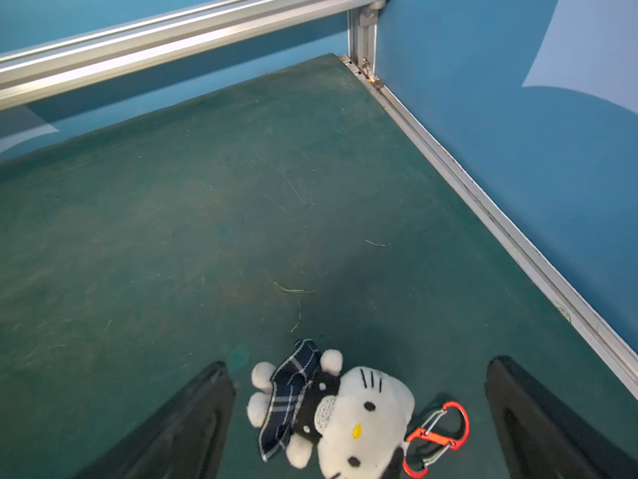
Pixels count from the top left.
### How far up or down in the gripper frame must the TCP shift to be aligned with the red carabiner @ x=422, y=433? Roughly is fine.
111 mm down

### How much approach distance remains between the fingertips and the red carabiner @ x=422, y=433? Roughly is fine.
42 mm

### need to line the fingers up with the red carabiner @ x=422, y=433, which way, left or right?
right

